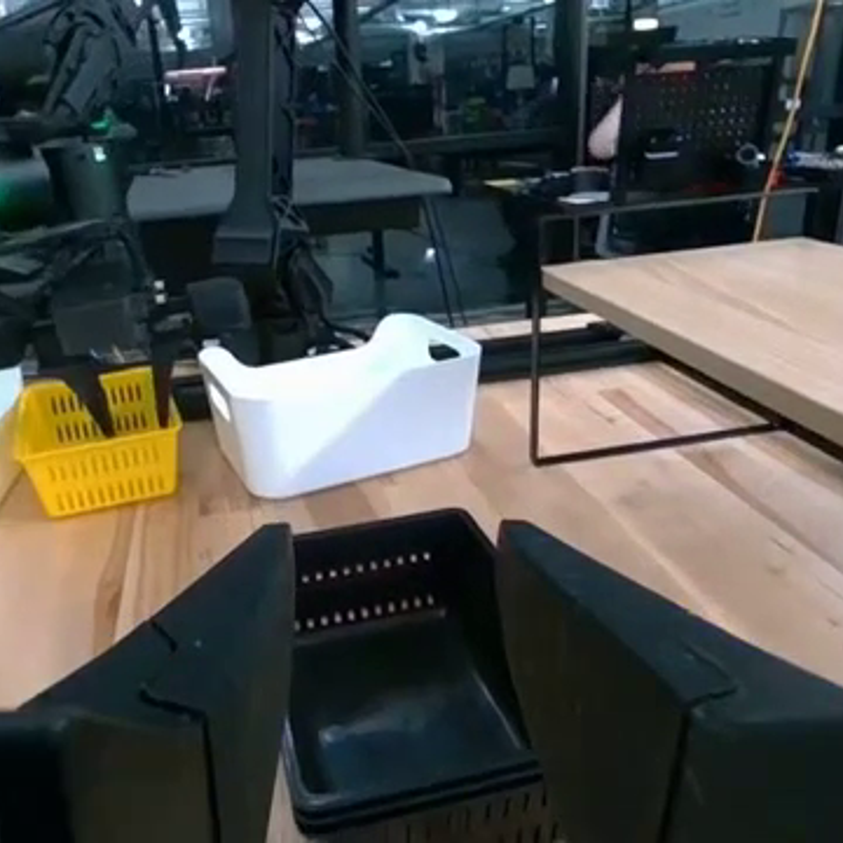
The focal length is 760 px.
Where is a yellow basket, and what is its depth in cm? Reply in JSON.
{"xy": [92, 471], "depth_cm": 54.1}
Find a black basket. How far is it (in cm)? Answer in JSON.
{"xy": [415, 717], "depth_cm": 33.3}
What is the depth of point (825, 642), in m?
0.37
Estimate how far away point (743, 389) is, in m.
0.32
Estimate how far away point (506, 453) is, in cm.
59.2
